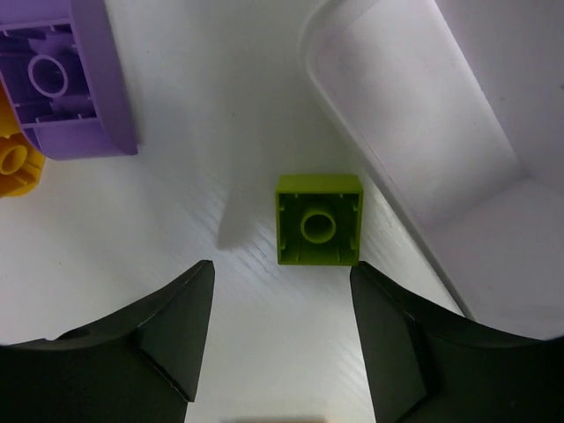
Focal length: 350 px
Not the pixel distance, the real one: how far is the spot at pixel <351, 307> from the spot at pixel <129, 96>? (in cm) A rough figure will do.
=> 14 cm
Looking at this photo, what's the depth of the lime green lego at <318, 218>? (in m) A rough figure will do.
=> 0.14 m
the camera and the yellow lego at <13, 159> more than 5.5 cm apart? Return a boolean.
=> true
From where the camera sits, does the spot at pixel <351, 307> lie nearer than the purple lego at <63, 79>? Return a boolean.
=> false
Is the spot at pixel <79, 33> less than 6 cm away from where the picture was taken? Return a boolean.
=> false
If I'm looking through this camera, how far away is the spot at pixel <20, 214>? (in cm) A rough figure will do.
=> 16 cm
